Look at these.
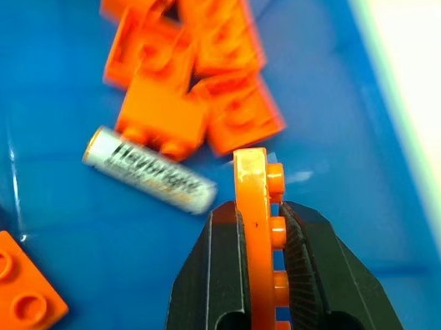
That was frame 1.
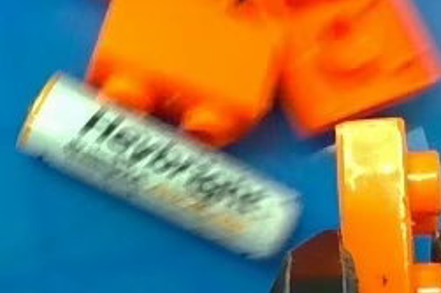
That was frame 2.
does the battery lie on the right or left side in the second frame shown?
Left.
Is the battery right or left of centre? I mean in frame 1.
Left.
